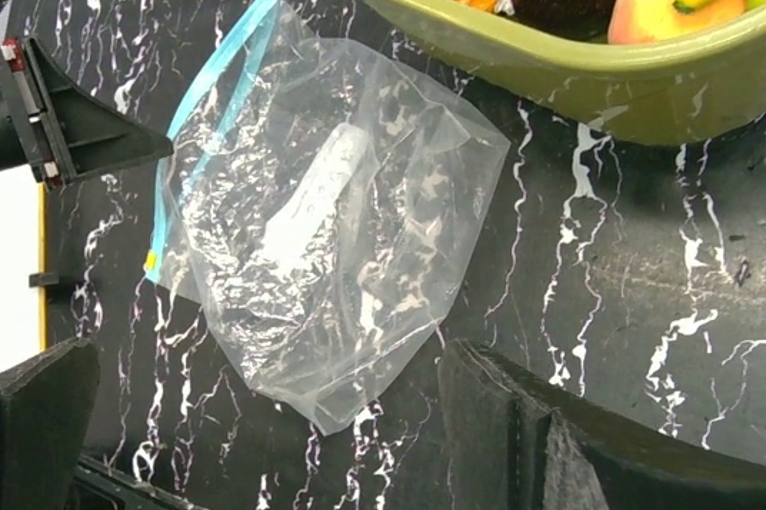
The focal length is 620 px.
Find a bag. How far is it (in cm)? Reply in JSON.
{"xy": [327, 180], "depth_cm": 47.3}
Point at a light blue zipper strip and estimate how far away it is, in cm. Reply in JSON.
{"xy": [263, 5], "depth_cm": 53.1}
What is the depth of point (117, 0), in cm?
65.4
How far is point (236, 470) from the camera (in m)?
0.488
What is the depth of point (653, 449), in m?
0.078
